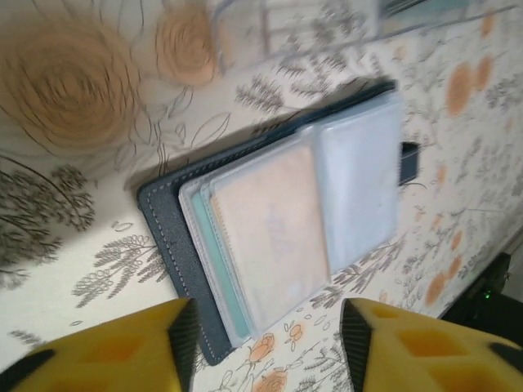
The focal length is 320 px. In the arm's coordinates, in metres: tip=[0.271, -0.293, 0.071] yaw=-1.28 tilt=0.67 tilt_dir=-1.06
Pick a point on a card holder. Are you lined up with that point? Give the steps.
Card holder: pixel (158, 202)
Spot straight below the gripper: (199, 255)
Gap right in the image: about -0.012 m
Gap up in the image: about 0.025 m
Image right, in the arm's axes = (cos(yaw), sin(yaw)) = (cos(-1.28), sin(-1.28)) = (0.287, -0.958)
Image up, in the arm's axes = (-sin(yaw), cos(yaw)) = (0.958, 0.287)
Move = gap right * image right + gap up * image up = -0.012 * (0.287, -0.958) + 0.025 * (0.958, 0.287) = (0.021, 0.019) m
New position = tip + move = (0.271, -0.293) + (0.021, 0.019) = (0.292, -0.274) m
Distance to move = sqrt(0.021^2 + 0.019^2) = 0.028 m
Lined up (within 0.02 m)? 0.028 >= 0.02, so no
